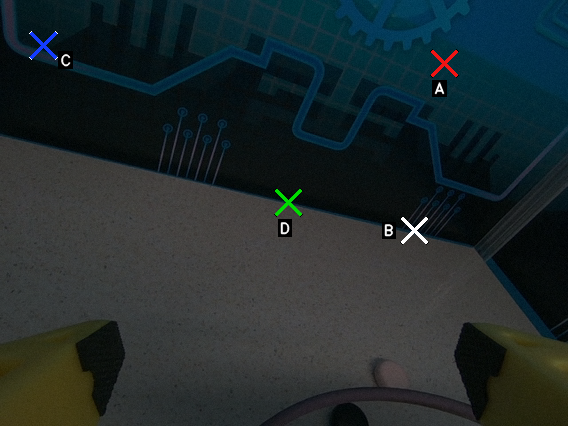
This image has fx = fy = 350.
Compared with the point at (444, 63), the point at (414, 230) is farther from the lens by 11 inches.
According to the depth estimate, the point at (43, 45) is 21 inches from the camera.
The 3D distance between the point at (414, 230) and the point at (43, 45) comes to 34 inches.
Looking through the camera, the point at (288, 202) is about 31 inches away.
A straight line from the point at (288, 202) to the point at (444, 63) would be 16 inches long.
